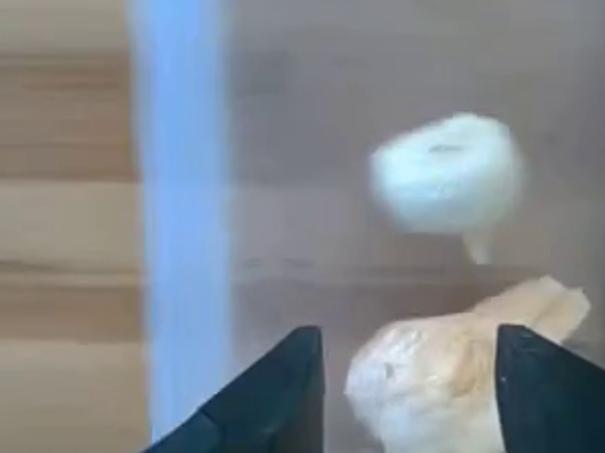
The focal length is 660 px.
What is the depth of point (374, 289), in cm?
18.7
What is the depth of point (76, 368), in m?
0.183
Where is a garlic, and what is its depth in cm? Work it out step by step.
Pixel: (449, 175)
Opposite edges: (385, 142), (517, 206)
Size in the image = √((517 - 385)² + (206 - 142)²) = 147 px
Actual size ≈ 4.2 cm
Distance = focal length × actual size / size in the image = 660 × 4.2 / 147 = 18.9 cm
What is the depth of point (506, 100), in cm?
18.3
